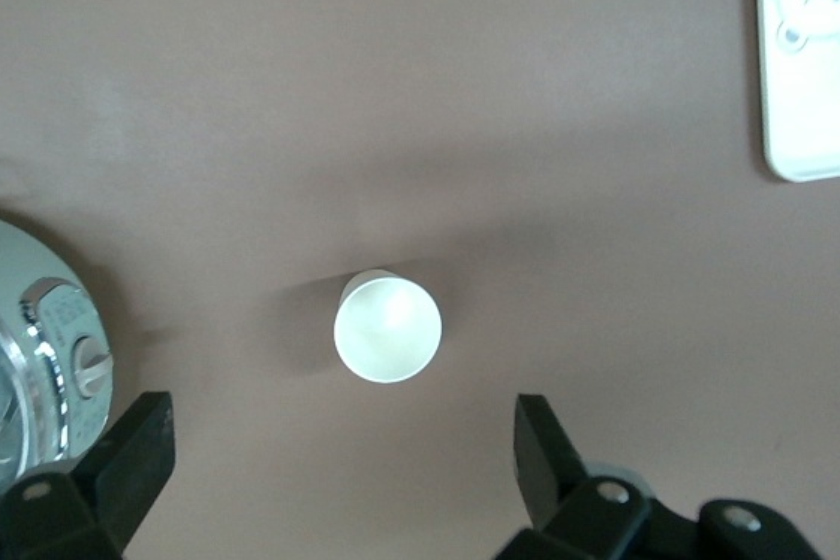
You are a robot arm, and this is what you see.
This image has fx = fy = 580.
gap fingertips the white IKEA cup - 0.254 m.
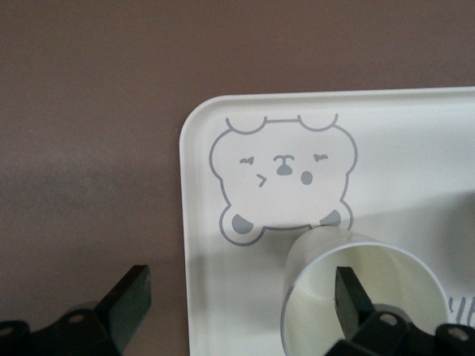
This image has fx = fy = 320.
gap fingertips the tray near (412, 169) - 0.143 m.
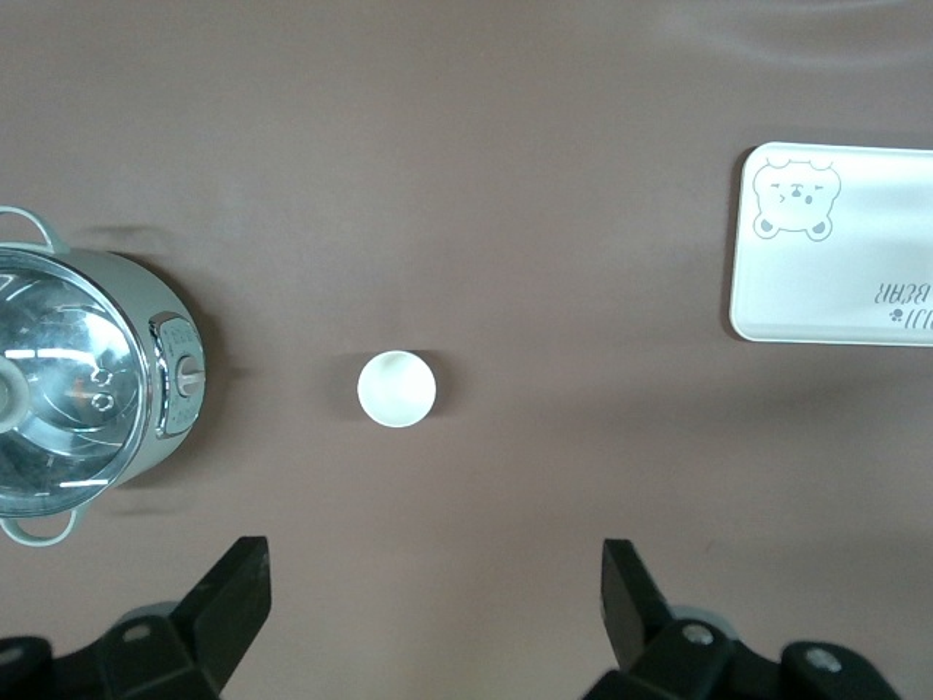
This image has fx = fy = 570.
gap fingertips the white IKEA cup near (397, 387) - 0.407 m.
